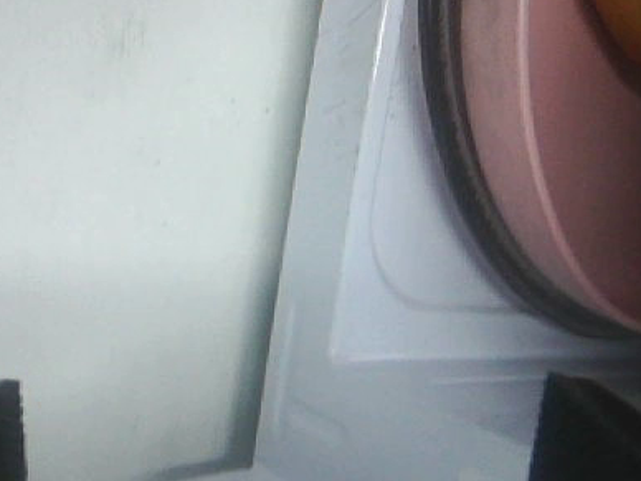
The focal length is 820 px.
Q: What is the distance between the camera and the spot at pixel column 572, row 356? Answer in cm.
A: 30.8 centimetres
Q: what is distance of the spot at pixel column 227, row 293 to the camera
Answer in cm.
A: 26.7 centimetres
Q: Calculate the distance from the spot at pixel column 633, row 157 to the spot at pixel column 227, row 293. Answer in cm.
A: 14.4 centimetres
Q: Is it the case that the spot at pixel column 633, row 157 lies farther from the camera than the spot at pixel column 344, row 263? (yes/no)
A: Yes
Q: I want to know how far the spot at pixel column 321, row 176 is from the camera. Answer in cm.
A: 24.1 centimetres
